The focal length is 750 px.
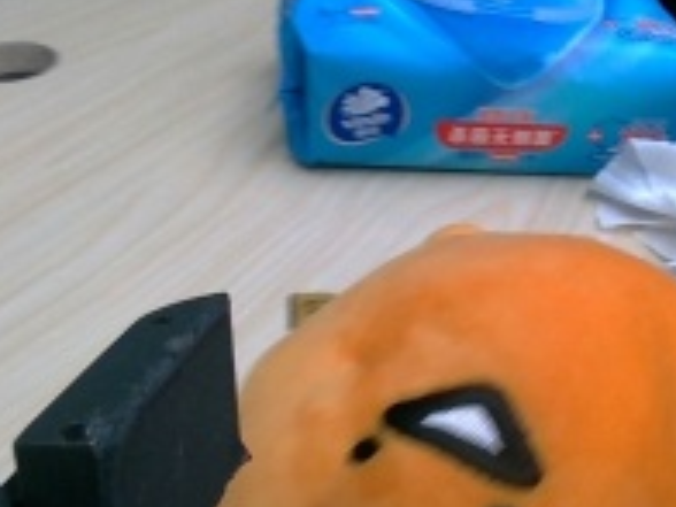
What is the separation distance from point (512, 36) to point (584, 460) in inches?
9.73

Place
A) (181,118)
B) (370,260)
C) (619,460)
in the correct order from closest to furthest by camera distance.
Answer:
(619,460) → (370,260) → (181,118)

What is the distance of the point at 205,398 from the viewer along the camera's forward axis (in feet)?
0.290

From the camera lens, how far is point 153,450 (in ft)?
0.248

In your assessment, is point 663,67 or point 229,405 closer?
point 229,405

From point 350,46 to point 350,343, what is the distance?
208 mm

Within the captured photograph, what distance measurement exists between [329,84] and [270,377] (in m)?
0.204

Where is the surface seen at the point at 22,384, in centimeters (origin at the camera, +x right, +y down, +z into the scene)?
(-10.2, 4.3, 25.6)

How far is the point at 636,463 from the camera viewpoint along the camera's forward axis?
0.114 metres

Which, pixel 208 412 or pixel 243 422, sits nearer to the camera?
pixel 208 412

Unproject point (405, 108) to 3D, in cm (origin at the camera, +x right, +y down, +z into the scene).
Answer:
(3.0, -6.3, 32.9)

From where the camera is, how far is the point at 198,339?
8.7 centimetres

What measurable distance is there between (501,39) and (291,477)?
0.818 feet

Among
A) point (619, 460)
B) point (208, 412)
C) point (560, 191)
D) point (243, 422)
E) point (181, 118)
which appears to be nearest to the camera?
point (208, 412)

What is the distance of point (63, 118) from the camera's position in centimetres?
38.4

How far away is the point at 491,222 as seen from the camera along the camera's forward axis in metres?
0.325

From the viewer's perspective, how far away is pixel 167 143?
37.0cm

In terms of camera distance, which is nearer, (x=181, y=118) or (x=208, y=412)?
(x=208, y=412)

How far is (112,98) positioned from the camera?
401 millimetres

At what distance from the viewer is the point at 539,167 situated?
0.345 meters

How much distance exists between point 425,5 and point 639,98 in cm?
10.3

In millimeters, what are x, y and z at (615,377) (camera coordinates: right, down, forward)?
(48, 21, 123)
